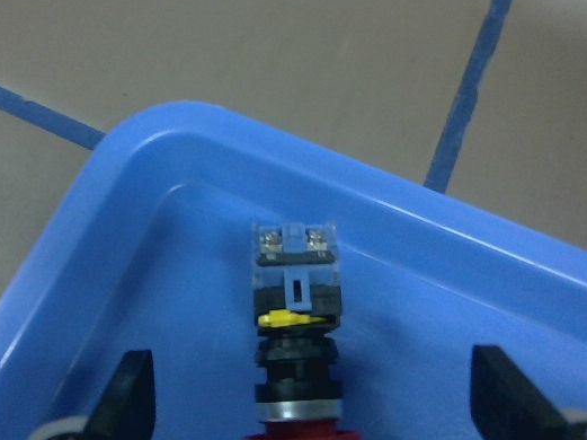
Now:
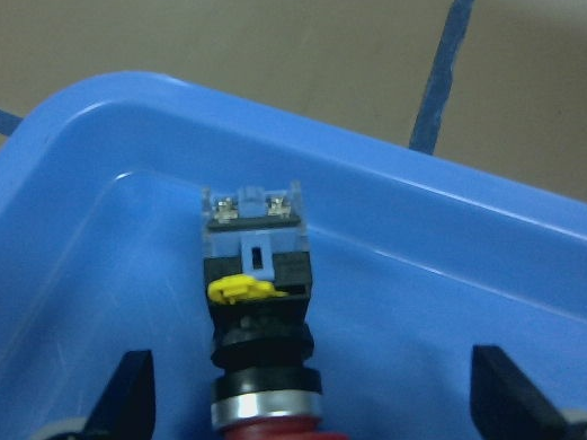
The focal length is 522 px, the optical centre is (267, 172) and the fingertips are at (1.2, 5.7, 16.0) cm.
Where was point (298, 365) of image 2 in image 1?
[325, 378]
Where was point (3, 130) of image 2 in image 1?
[69, 135]
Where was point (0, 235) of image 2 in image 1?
[82, 257]
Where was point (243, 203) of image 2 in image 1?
[287, 239]
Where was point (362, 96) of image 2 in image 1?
[391, 113]
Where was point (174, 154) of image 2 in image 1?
[223, 173]
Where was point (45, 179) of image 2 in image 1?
[116, 204]
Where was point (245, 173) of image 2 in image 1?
[287, 196]
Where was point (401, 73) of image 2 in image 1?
[430, 91]
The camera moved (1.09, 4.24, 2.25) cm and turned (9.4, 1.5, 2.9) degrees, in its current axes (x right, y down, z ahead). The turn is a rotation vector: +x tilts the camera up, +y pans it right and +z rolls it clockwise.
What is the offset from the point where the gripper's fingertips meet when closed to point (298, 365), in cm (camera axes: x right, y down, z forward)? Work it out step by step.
In image 1: (325, 378)
Lens distortion: small
With the camera's turn undone = (325, 378) rotated by (-9.4, -1.5, -2.9) degrees = (329, 481)
Shift in y = 481 - 365 = 116 px
Pixels from centre = 481 - 172 = 309 px
Depth = (focal length * move down - pixels from centre * move ahead) / shift = (522 * 4.24 - 309 * 2.25) / 116 = (2213.28 - 695.25) / 116 = 1518.03 / 116 = 13.1 cm
Right of the camera = (x - centre x) * depth / focal length = (298 - 267) * 13.1 / 522 = 0.8 cm
Down from the camera = (y - centre y) * depth / focal length = (365 - 172) * 13.1 / 522 = 4.8 cm
Offset = (right, down, depth) - fingertips = (0.8, 4.8, 13.1) - (1.2, 5.7, 16.0) = (-0.4, -0.9, -2.9) cm
Between the fingers? maybe
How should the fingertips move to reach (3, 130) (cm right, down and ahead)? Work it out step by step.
In image 1: (69, 135)
Lens distortion: small
With the camera's turn undone = (69, 135) rotated by (-9.4, -1.5, -2.9) degrees = (53, 231)
Shift in y = 231 - 130 = 101 px
Pixels from centre = 231 - 172 = 59 px
Depth = (focal length * move down - pixels from centre * move ahead) / shift = (522 * 4.24 - 59 * 2.25) / 101 = (2213.28 - 132.75) / 101 = 2080.53 / 101 = 20.6 cm
Right of the camera = (x - centre x) * depth / focal length = (3 - 267) * 20.6 / 522 = -10.4 cm
Down from the camera = (y - centre y) * depth / focal length = (130 - 172) * 20.6 / 522 = -1.7 cm
Offset = (right, down, depth) - fingertips = (-10.4, -1.7, 20.6) - (1.2, 5.7, 16.0) = (-11.6, -7.4, 4.6) cm
Between the fingers? no
